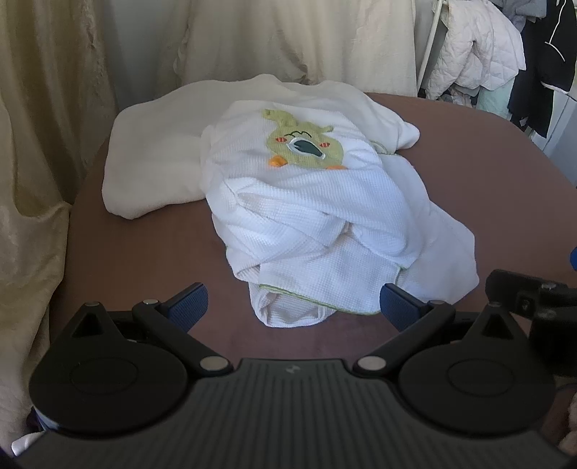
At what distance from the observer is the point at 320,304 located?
257 mm

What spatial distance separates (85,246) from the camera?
32.3 cm

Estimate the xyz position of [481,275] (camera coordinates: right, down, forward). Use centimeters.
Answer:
(26.4, 5.9, 30.2)

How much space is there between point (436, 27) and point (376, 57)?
45.1 centimetres

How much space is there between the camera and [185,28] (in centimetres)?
61.7

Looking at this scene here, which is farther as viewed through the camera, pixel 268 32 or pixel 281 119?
pixel 268 32

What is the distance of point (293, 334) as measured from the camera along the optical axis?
0.871 ft

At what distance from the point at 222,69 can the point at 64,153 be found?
52.8 centimetres

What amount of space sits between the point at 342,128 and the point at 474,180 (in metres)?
0.292

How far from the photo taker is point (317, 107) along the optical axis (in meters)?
0.446

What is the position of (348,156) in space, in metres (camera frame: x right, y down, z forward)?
(0.071, -0.091, 0.312)

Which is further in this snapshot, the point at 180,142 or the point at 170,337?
the point at 180,142

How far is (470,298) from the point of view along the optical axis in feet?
0.921

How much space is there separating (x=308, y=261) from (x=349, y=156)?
141mm

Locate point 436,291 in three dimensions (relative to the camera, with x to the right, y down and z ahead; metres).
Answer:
(0.162, 0.066, 0.265)

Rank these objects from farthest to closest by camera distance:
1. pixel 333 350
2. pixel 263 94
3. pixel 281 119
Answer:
1. pixel 263 94
2. pixel 281 119
3. pixel 333 350

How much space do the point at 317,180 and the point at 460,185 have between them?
1.060 feet

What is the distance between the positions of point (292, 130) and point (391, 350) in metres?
0.327

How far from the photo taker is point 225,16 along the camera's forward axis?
58.8cm

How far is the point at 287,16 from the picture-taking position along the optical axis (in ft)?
1.967

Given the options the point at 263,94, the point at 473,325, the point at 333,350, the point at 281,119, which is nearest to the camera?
the point at 473,325

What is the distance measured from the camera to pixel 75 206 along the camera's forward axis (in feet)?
1.220

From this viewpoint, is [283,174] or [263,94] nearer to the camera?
[283,174]
